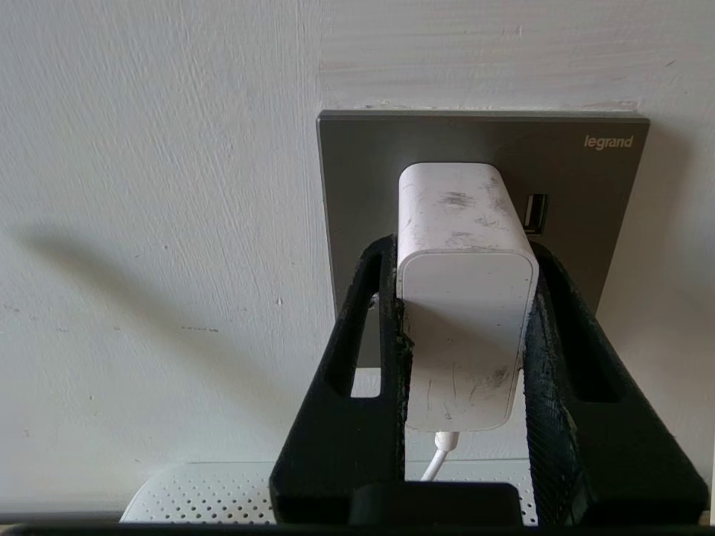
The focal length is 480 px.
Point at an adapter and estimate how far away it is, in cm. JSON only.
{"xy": [462, 298], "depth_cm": 10.4}
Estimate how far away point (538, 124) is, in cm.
12.9
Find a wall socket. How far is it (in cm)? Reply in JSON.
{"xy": [586, 179], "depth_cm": 13.8}
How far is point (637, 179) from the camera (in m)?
0.15
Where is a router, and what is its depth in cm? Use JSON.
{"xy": [191, 495], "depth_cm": 19.5}
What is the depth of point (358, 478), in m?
0.07
